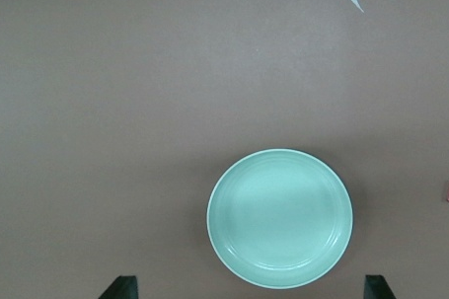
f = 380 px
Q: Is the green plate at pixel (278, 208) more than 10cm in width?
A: yes
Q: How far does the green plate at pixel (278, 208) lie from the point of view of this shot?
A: 53.8cm
